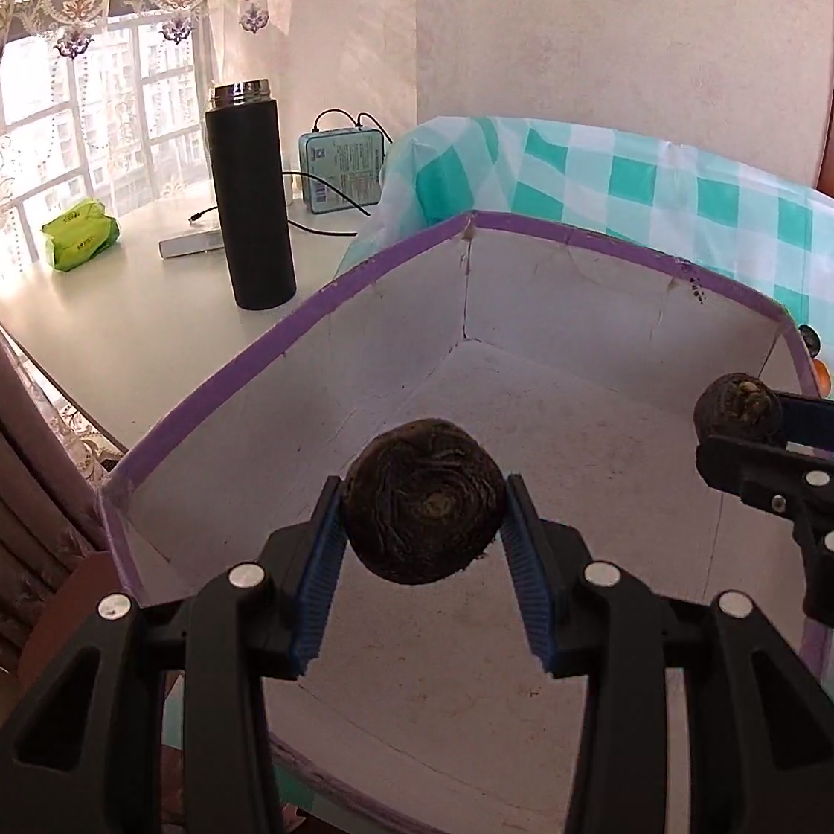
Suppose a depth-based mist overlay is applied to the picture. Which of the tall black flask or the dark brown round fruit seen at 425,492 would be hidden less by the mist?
the dark brown round fruit

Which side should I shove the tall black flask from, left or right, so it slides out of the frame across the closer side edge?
right

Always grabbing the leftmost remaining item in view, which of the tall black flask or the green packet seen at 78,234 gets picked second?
the tall black flask

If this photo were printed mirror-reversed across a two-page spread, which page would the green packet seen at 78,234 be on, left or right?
right

